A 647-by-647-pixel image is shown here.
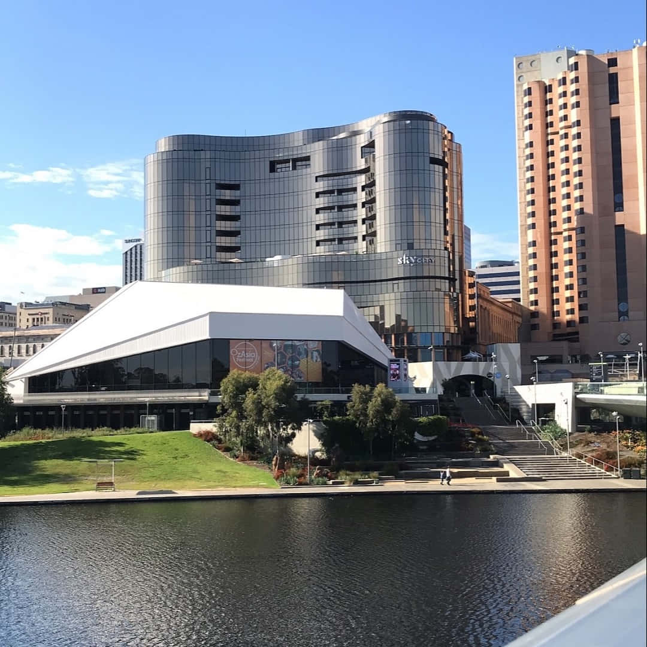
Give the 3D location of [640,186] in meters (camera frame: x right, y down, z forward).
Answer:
(2.00, -0.86, 4.54)

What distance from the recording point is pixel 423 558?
1138 inches

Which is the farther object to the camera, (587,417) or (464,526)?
(464,526)

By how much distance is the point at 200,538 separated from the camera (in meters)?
32.9

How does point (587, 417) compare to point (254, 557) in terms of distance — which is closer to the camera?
point (587, 417)

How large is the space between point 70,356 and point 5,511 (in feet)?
110

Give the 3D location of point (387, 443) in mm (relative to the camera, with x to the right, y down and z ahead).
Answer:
(5316, 10008, 59812)

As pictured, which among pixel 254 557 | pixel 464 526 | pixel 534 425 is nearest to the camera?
pixel 254 557

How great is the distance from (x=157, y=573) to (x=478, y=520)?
16.9 metres

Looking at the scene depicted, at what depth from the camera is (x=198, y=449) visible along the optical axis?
59250mm

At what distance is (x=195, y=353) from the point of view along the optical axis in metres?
68.9

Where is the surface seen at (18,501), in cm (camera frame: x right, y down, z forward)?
(-1799, 1047, 4231)

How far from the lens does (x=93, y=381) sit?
231ft

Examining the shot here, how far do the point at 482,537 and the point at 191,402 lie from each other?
41071 mm

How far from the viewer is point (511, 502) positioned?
41469 mm

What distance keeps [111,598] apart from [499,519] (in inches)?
796

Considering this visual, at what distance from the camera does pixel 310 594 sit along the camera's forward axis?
80.2 ft

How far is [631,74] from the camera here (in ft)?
15.5

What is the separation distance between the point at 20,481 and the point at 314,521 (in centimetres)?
2385

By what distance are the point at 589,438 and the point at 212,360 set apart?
4057cm

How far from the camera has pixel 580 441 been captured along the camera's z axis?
49781 mm

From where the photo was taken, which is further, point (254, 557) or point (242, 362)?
point (242, 362)

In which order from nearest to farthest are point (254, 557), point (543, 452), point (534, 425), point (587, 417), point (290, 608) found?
point (587, 417)
point (290, 608)
point (254, 557)
point (543, 452)
point (534, 425)
